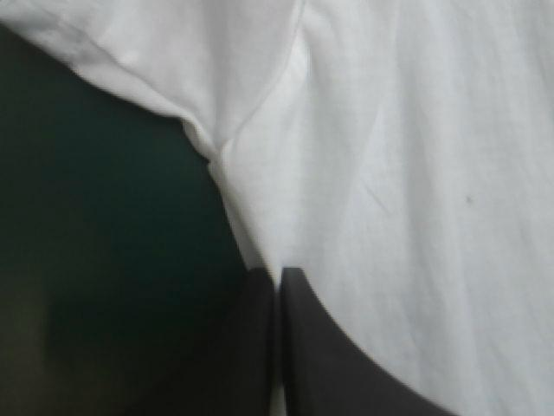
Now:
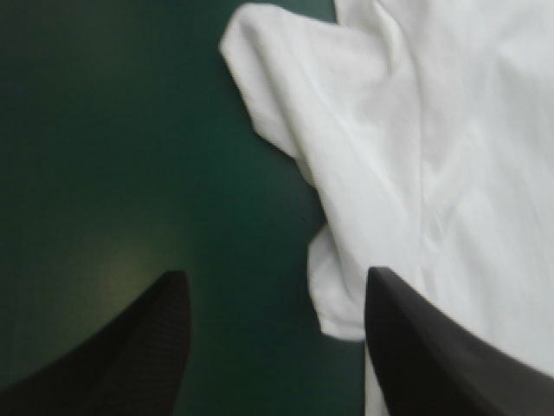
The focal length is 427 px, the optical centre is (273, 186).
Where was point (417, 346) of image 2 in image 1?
on the gripper
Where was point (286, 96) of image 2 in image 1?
out of view
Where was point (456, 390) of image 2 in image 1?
on the gripper
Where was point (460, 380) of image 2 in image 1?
on the gripper
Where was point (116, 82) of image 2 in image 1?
out of view
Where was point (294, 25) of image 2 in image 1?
out of view
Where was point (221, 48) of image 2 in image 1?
out of view
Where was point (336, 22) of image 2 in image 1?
out of view
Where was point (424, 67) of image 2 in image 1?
out of view
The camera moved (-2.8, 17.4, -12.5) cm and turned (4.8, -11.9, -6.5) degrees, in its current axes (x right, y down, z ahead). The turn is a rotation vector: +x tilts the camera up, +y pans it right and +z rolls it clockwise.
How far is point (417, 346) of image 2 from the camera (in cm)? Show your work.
In image 1: it moves with the camera, so can't triangulate
Estimated depth ≈ 8.2 cm
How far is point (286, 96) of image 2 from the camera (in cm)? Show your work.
In image 1: out of view, so can't triangulate
Estimated depth ≈ 22.3 cm
